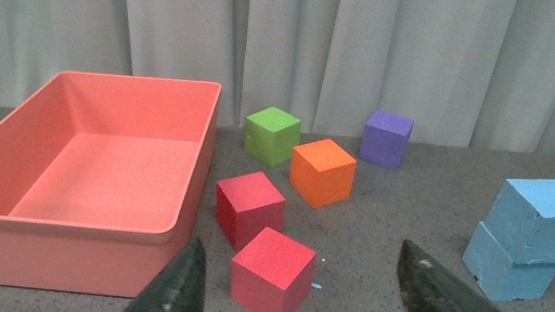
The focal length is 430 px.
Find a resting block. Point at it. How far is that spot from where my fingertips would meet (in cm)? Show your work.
Where the fingertips would meet: at (293, 265), depth ≈ 10.2 cm
Resting block: at (272, 130), depth ≈ 61.8 cm
Forward = object depth - fingertip depth = 61.8 - 10.2 = 51.6 cm
Right of the fingertips ≈ 1.5 cm
Down from the fingertips ≈ -8.4 cm
Straight-line distance = √(forward² + right² + down²) = √(51.6² + 1.5² + (-8.4)²) = 52.3 cm
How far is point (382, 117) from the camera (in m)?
0.662
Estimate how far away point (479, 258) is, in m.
0.468
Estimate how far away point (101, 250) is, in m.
0.386
